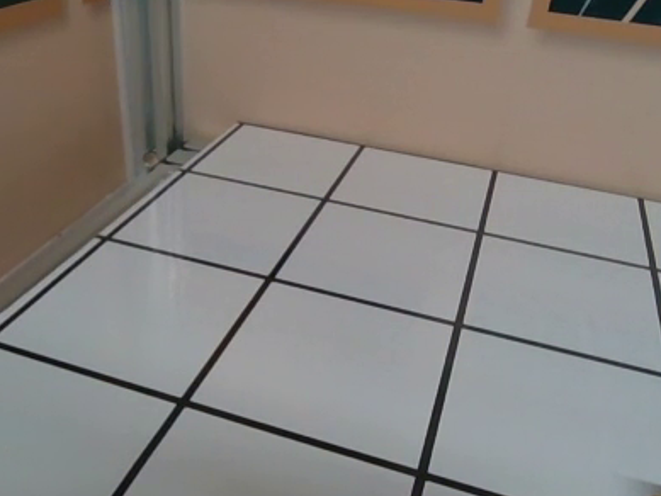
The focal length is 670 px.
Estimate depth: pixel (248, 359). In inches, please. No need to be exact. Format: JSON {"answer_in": 12}
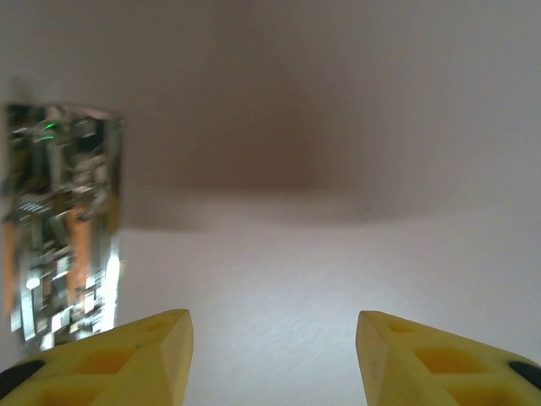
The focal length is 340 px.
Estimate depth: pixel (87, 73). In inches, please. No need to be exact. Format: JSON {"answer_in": 4}
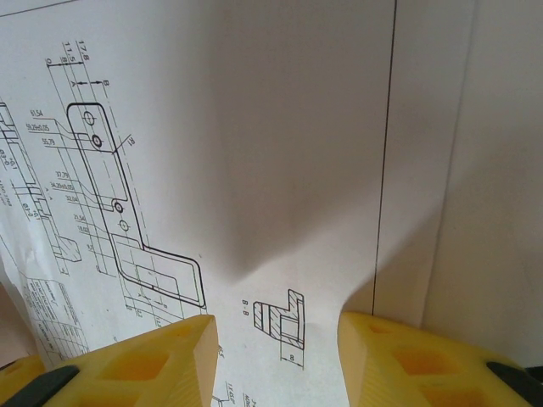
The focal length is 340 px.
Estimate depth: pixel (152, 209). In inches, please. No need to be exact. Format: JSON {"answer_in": 4}
